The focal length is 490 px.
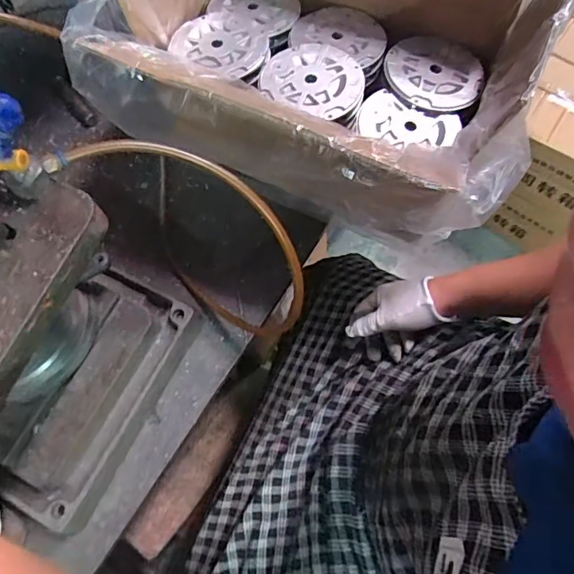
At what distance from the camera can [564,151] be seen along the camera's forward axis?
103.8 centimetres

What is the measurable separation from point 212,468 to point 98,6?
82.7 centimetres

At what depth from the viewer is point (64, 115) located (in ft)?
2.84

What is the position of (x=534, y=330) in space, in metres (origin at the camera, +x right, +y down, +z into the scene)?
(0.167, 0.028, 0.332)

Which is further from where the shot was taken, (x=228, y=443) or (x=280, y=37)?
(x=228, y=443)

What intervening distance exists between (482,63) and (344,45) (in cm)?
19.7

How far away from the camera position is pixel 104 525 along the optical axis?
646 mm

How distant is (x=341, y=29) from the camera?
68.2cm

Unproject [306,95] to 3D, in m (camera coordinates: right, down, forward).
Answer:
(0.025, -0.250, 0.618)

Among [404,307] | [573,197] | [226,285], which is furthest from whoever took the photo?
[573,197]

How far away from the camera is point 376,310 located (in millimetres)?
598

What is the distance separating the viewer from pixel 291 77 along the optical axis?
63.1cm

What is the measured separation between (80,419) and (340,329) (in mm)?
351

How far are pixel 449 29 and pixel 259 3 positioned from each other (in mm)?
281

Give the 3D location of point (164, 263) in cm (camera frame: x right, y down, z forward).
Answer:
(-18.5, -3.9, 74.4)

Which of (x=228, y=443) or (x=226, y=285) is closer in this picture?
(x=226, y=285)

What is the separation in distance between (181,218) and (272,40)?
12.36 inches

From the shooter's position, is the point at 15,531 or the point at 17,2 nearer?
the point at 15,531

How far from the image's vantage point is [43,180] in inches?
17.10

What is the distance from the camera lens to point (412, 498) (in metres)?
0.38

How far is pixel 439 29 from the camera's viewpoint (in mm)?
627

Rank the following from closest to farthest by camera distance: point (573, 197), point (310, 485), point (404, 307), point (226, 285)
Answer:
point (404, 307)
point (310, 485)
point (226, 285)
point (573, 197)

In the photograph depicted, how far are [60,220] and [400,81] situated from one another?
1.517ft
